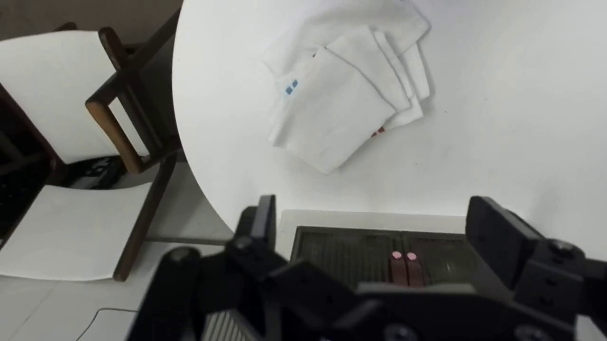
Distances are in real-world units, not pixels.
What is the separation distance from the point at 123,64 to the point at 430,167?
0.829 meters

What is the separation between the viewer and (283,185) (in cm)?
69.4

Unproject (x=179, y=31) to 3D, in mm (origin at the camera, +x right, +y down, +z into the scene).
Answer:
(-201, -225, 556)

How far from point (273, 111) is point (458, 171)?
33.7 cm

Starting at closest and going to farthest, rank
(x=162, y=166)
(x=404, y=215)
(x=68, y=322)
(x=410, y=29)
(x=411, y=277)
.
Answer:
(x=410, y=29) < (x=411, y=277) < (x=404, y=215) < (x=68, y=322) < (x=162, y=166)

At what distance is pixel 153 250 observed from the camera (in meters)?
0.934

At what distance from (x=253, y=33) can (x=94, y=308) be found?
74.5 centimetres

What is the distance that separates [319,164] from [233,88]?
0.196 meters

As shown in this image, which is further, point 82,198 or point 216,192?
point 82,198

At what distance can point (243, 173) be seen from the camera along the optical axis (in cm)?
69.4

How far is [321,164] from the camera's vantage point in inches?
23.00

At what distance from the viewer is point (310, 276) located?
0.303ft

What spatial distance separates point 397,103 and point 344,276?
299 mm

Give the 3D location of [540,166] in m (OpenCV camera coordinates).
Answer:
(0.390, -0.008, 0.577)

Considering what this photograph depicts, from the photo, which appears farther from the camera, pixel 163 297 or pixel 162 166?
pixel 162 166

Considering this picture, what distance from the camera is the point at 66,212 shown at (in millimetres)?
1075

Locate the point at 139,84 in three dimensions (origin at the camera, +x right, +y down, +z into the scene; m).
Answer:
(-0.450, -0.239, 0.947)

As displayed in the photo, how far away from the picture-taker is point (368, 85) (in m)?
0.509

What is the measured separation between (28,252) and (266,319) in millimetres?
1183

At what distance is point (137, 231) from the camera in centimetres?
93.5

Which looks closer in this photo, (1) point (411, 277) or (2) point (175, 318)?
(2) point (175, 318)

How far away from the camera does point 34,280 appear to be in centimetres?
92.5

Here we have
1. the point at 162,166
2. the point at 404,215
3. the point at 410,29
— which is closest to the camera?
the point at 410,29
